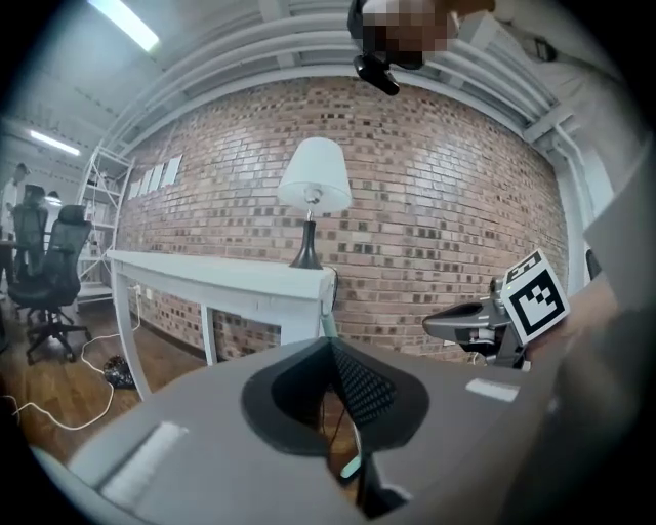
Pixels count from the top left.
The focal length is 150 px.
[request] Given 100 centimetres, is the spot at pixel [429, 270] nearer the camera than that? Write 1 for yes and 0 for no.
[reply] 1
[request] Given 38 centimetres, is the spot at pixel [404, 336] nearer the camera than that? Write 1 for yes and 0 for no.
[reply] 0
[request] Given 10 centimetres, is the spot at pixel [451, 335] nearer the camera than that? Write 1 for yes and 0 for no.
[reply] 0
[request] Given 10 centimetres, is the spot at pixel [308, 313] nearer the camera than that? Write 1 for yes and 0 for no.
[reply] 0
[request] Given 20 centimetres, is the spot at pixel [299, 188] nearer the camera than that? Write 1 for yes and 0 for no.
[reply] 0
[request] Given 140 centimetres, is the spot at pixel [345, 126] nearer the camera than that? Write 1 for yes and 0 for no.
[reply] 1
